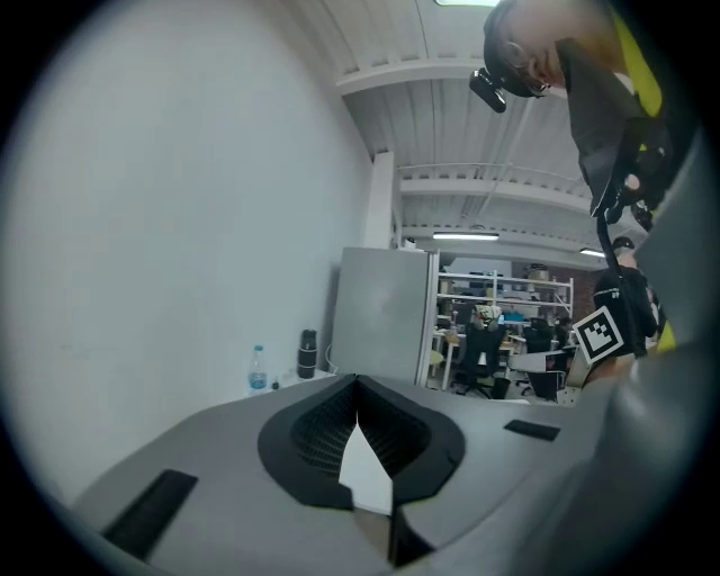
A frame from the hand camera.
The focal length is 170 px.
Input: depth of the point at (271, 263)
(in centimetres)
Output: About 63.6 centimetres
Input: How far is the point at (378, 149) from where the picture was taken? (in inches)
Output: About 65.7 inches
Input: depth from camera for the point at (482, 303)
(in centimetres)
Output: About 285.5 centimetres
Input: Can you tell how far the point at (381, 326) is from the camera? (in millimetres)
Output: About 883 millimetres
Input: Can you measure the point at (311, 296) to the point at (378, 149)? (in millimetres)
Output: About 1923 millimetres
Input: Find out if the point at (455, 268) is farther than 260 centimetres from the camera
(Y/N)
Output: Y
